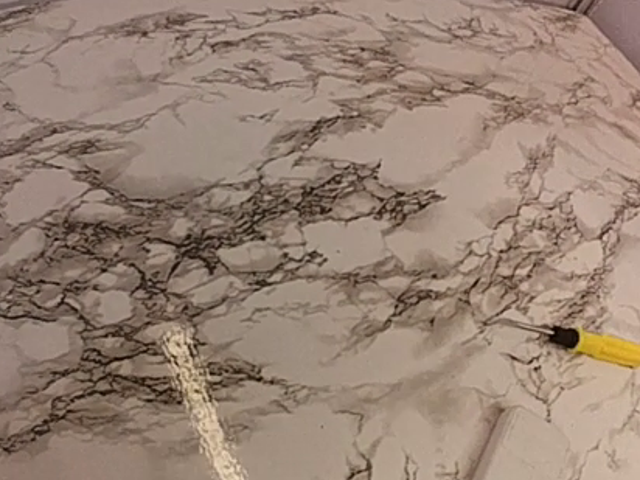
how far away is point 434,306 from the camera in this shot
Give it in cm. 34.1 cm
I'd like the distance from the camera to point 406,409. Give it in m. 0.293 m
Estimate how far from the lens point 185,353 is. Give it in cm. 27.9 cm
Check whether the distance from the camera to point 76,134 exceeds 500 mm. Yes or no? no
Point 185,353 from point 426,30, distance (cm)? 45.0 cm
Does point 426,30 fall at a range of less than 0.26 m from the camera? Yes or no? no
